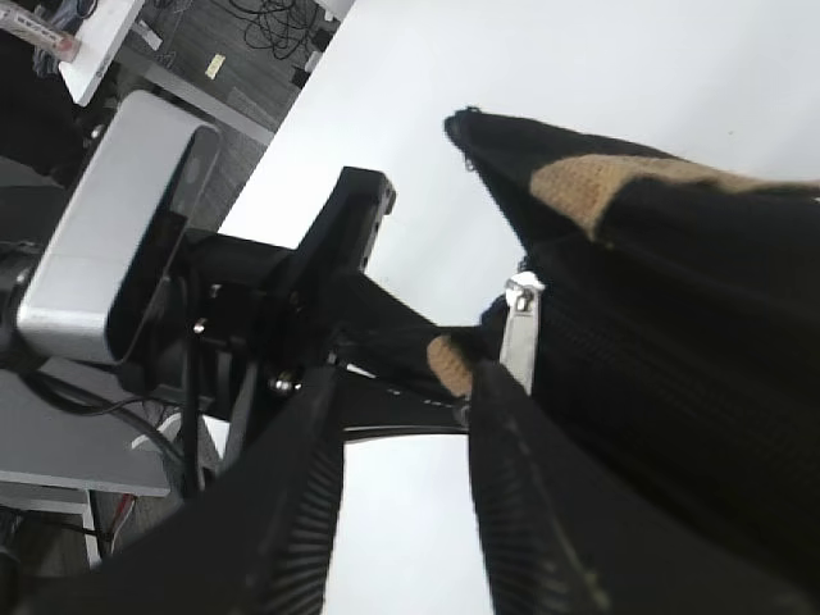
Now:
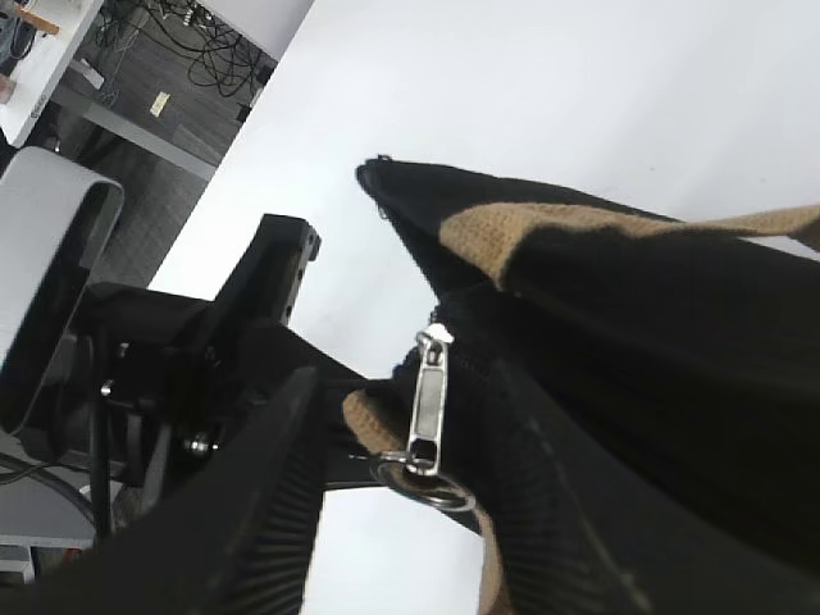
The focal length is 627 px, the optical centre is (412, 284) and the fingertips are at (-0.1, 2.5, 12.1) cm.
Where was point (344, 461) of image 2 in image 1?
[420, 407]
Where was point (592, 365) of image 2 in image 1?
[684, 316]
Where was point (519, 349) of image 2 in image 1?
[610, 297]
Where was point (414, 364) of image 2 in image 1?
[501, 311]
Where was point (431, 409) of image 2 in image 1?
[521, 353]
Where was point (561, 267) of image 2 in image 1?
[658, 218]
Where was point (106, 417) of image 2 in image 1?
[198, 354]
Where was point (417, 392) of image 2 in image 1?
[505, 337]
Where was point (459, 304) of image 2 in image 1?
[550, 253]
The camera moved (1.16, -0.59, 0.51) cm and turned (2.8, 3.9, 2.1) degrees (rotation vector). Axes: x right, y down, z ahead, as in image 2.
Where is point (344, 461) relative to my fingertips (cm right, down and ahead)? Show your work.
In image 1: (420, 407)
Lens distortion: small
Without the rotation = (420, 407) rotated by (-2.8, -3.9, -2.1) degrees = (382, 440)
Parallax in x = 382 - 344 = 38 px
Pixels from centre = 382 - 412 = -30 px
Depth = (focal length · move right - pixels from centre · move ahead) / parallax = (627 · 1.16 - (-30) · 0.51) / 38 = (727.32 - (-15.3)) / 38 = 742.62 / 38 = 19.5 cm
Right of the camera = (x - centre x) · depth / focal length = (344 - 412) · 19.5 / 627 = -2.1 cm
Down from the camera = (y - centre y) · depth / focal length = (461 - 284) · 19.5 / 627 = 5.5 cm
Offset = (right, down, depth) - fingertips = (-2.1, 5.5, 19.5) - (-0.1, 2.5, 12.1) = (-2.0, 3.0, 7.4) cm
Is that point where the fingertips would close? no
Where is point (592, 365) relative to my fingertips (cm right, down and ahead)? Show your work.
In image 1: (684, 316)
Lens distortion: small
Without the rotation = (684, 316) rotated by (-2.8, -3.9, -2.1) degrees = (637, 337)
Parallax in x = 637 - 592 = 45 px
Pixels from centre = 637 - 412 = 225 px
Depth = (focal length · move right - pixels from centre · move ahead) / parallax = (627 · 1.16 - 225 · 0.51) / 45 = (727.32 - 114.75) / 45 = 612.57 / 45 = 13.6 cm
Right of the camera = (x - centre x) · depth / focal length = (592 - 412) · 13.6 / 627 = 3.9 cm
Down from the camera = (y - centre y) · depth / focal length = (365 - 284) · 13.6 / 627 = 1.8 cm
Offset = (right, down, depth) - fingertips = (3.9, 1.8, 13.6) - (-0.1, 2.5, 12.1) = (4.0, -0.7, 1.5) cm
Is that point where the fingertips would close? no
